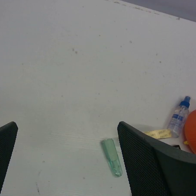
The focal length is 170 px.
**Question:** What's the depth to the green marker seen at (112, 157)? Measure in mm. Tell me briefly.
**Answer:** Approximately 375 mm.

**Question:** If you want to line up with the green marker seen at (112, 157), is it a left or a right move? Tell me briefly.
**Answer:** Right, judging by the image.

